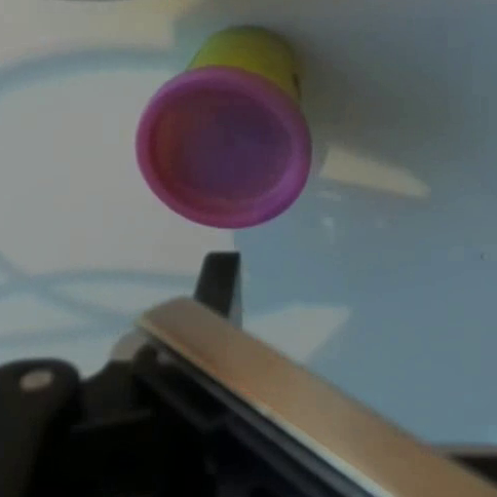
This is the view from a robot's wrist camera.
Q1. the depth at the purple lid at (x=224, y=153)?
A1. 22.1 cm

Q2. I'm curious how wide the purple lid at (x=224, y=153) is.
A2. 5.0 cm

